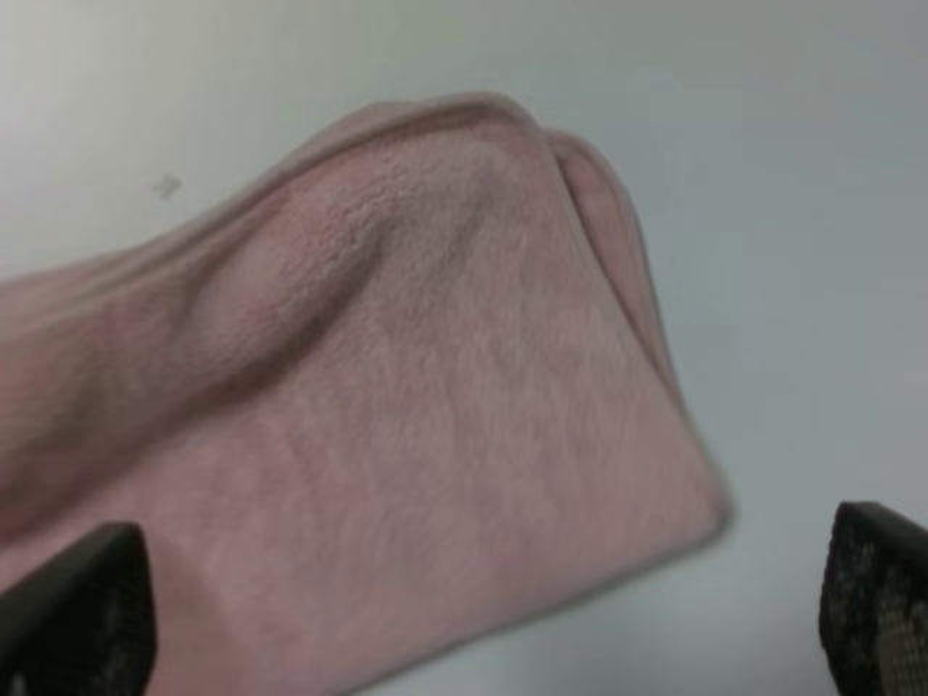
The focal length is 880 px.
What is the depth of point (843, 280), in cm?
34.0
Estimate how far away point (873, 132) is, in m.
0.340
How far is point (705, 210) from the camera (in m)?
0.333
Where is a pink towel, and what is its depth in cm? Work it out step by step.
Position in the image: (374, 398)
Opposite edges: (233, 199), (423, 656)
Apparent size = sqrt((423 - 233)^2 + (656 - 199)^2) = 495 px
Real size: about 16.6 cm
Depth = focal length * real size / apparent size = 880 * 16.6 / 495 = 29.5 cm
